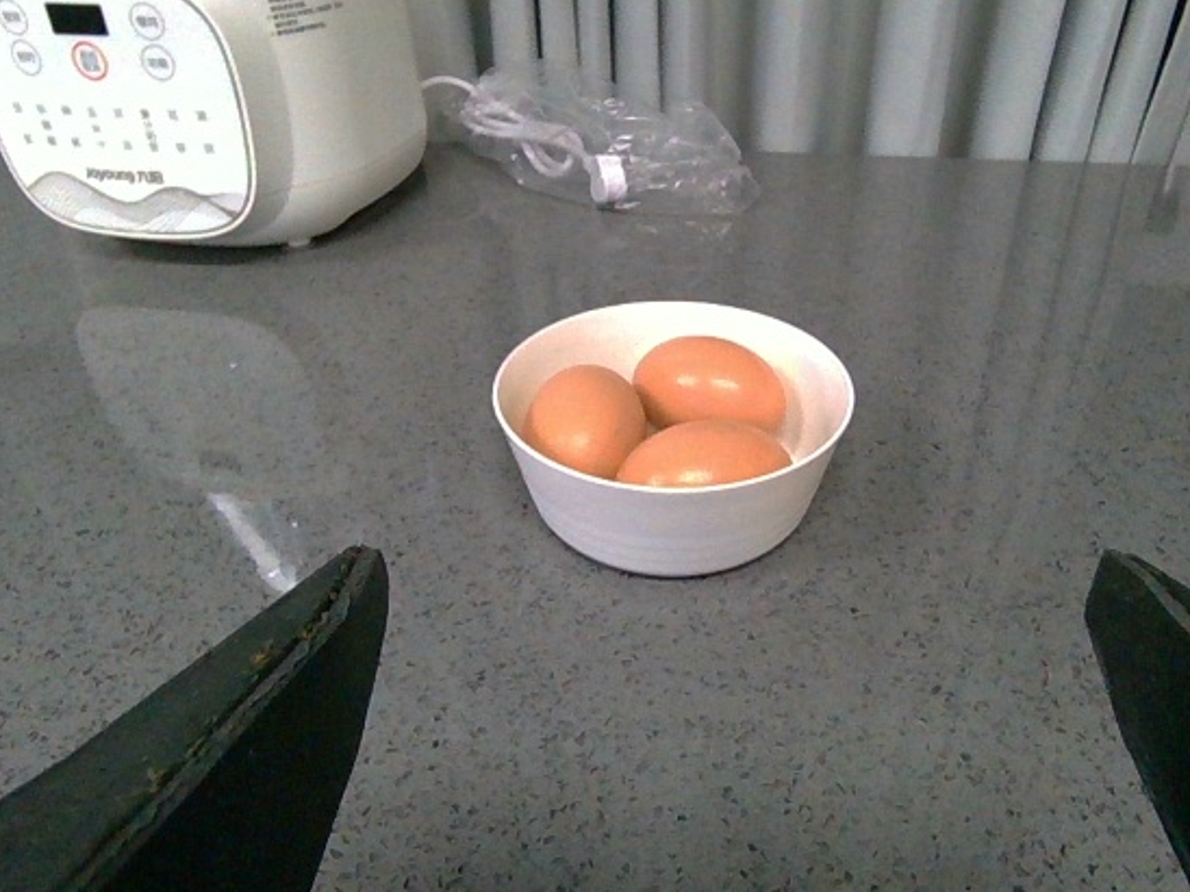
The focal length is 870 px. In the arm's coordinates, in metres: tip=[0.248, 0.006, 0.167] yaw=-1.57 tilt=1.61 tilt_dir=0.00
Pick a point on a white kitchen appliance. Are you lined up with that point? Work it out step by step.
White kitchen appliance: pixel (185, 24)
Spot straight below the gripper: below the image
Gap right in the image ≈ -0.230 m
Gap up in the image ≈ 0.361 m
Image right, in the arm's axes = (cos(yaw), sin(yaw)) = (cos(-1.57), sin(-1.57)) = (0.001, -1.000)
Image up, in the arm's axes = (-sin(yaw), cos(yaw)) = (1.000, 0.001)
Move = gap right × image right + gap up × image up = -0.230 × (0.001, -1.000) + 0.361 × (1.000, 0.001) = (0.361, 0.230) m
Target = tip + move = (0.248, 0.006) + (0.361, 0.230) = (0.609, 0.236) m
Distance to move = √(0.361² + 0.230²) = 0.428 m
Lined up (within 0.02 m)? 0.428 ≥ 0.02, so no
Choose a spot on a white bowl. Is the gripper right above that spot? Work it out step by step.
White bowl: pixel (663, 532)
Spot straight below the gripper: below the image
Gap right in the image ≈ -0.008 m
Gap up in the image ≈ 0.124 m
Image right, in the arm's axes = (cos(yaw), sin(yaw)) = (cos(-1.57), sin(-1.57)) = (0.001, -1.000)
Image up, in the arm's axes = (-sin(yaw), cos(yaw)) = (1.000, 0.001)
Move = gap right × image right + gap up × image up = -0.008 × (0.001, -1.000) + 0.124 × (1.000, 0.001) = (0.124, 0.008) m
Target = tip + move = (0.248, 0.006) + (0.124, 0.008) = (0.372, 0.014) m
Distance to move = √(0.124² + 0.008²) = 0.124 m
Lined up (within 0.02 m)? 0.124 ≥ 0.02, so no
